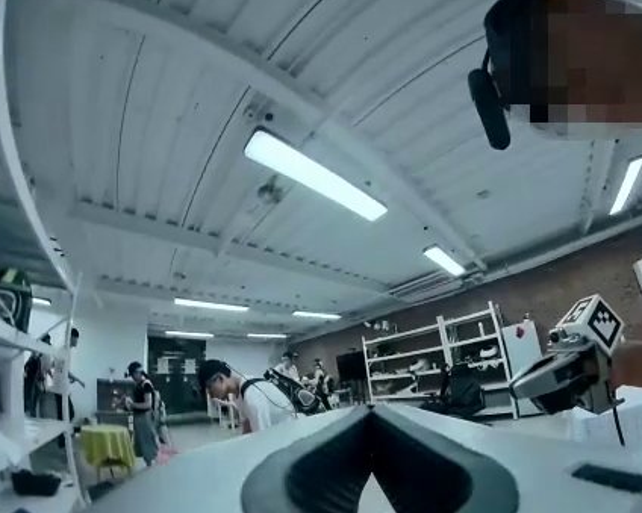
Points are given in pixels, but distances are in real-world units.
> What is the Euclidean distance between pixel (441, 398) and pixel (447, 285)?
2.18m
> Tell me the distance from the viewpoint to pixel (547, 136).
1.41m
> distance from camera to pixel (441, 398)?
2.94m
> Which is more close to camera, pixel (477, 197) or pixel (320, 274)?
Pixel (477, 197)
